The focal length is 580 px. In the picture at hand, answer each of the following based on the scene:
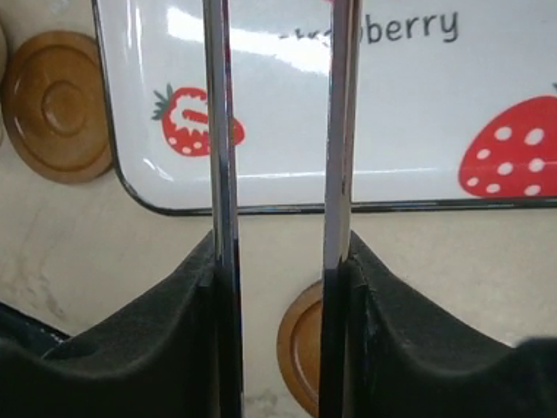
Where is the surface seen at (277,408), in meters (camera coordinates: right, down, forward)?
(-0.001, 0.141, 0.415)

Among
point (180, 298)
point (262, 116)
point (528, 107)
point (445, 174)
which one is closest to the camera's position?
point (180, 298)

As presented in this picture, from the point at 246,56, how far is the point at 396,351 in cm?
31.2

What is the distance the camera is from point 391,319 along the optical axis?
0.288 feet

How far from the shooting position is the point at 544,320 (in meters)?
0.337

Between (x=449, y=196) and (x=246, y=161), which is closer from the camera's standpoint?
(x=449, y=196)

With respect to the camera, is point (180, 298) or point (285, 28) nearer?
point (180, 298)

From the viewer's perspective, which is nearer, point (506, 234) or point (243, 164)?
point (506, 234)

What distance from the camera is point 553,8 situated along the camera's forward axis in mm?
296

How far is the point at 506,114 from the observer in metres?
0.316

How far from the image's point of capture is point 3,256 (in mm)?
473

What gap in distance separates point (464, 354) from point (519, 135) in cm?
27.5

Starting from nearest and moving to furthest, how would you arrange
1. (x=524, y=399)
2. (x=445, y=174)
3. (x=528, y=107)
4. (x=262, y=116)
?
(x=524, y=399)
(x=528, y=107)
(x=445, y=174)
(x=262, y=116)

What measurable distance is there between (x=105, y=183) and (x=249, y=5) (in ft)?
0.551

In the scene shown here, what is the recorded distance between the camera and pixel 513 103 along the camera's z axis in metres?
0.314

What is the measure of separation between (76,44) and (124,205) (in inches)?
4.63

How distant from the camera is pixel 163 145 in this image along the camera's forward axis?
0.393m

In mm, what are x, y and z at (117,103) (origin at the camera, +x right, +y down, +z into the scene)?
(-108, -72, 386)

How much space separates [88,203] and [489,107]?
289mm

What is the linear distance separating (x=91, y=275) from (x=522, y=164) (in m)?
0.317

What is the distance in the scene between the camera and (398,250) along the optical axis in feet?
1.175

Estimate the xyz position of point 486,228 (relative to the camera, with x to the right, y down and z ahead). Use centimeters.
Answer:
(12.2, 1.1, 33.7)

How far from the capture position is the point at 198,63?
372mm
